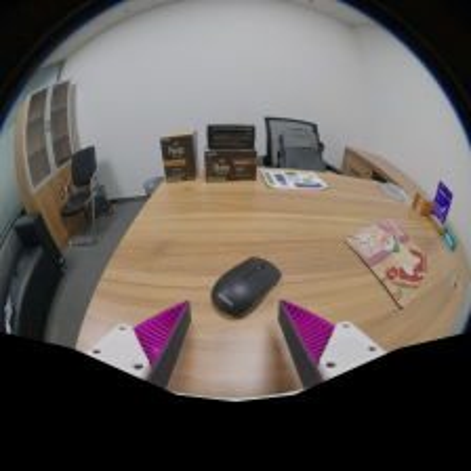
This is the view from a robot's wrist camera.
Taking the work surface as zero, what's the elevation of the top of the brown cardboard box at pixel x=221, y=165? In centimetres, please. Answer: 8.7 cm
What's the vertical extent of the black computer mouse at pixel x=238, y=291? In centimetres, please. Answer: 3.0 cm
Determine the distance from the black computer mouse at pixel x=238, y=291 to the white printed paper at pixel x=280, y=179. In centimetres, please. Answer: 42.3 cm
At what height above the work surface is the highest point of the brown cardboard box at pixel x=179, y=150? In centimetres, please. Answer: 14.1 cm
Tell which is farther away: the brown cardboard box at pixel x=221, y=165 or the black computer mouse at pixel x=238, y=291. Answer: the brown cardboard box
